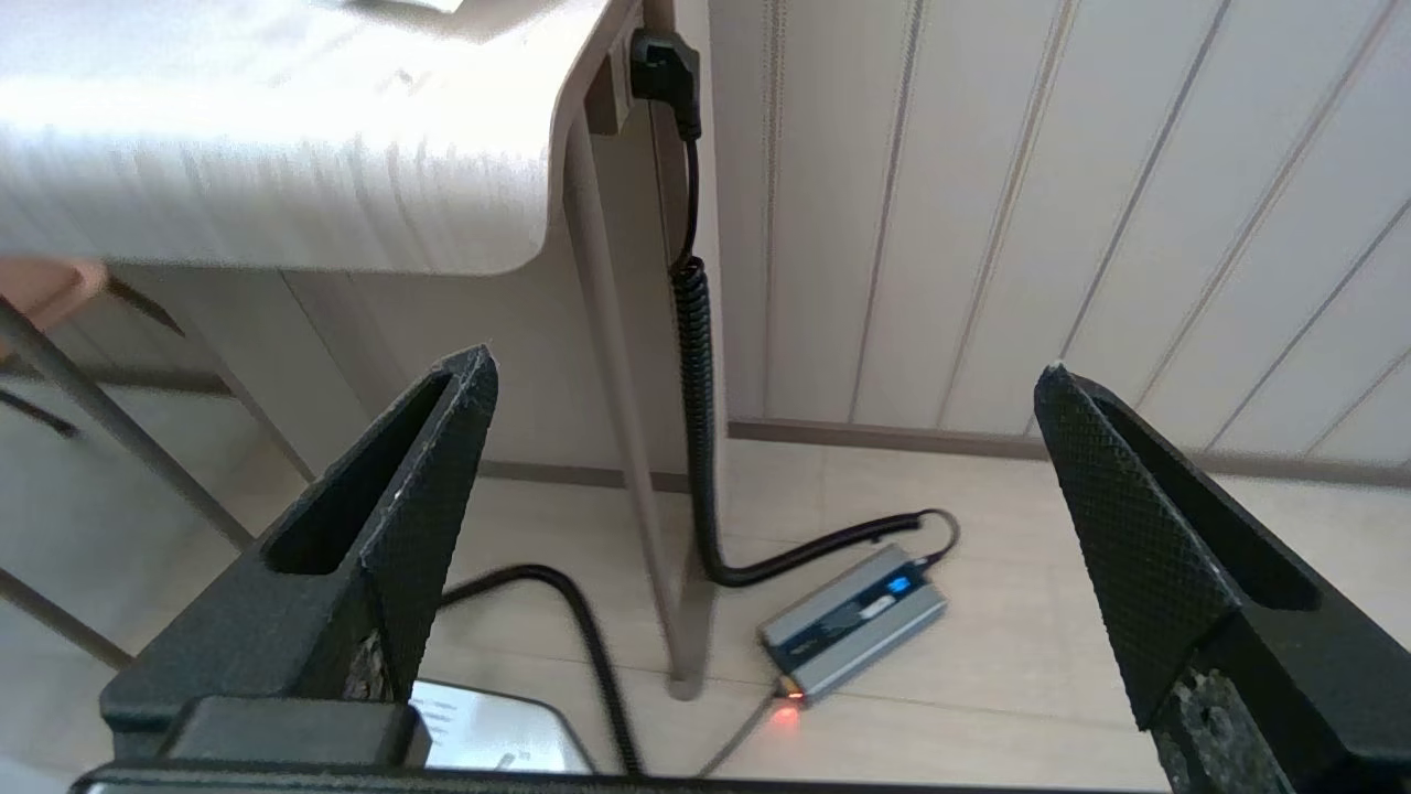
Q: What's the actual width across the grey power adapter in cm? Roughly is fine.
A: approx. 11 cm
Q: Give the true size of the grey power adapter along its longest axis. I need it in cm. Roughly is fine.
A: approx. 22 cm
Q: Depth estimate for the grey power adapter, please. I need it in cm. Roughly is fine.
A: approx. 87 cm
